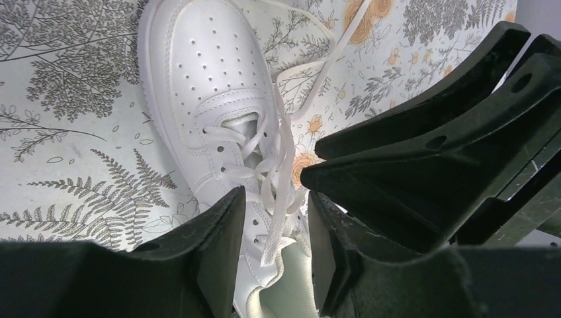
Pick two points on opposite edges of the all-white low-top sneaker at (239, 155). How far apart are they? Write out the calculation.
True size ≈ 8.3 cm
Endpoints: (185, 177), (291, 135)
Size in pixels = √((291 − 185)² + (177 − 135)²) = 114 px
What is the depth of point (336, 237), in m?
0.084
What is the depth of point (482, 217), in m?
0.133
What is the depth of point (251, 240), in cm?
19.1
